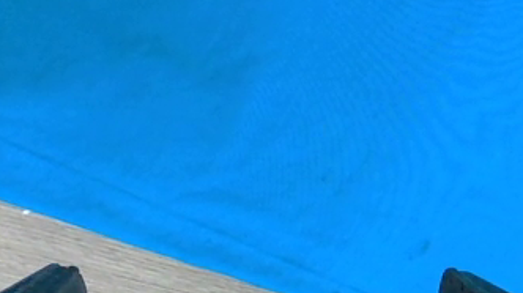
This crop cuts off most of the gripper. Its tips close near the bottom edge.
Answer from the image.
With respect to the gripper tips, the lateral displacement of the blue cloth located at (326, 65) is 0.03 m to the right.
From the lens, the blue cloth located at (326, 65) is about 0.26 m away.
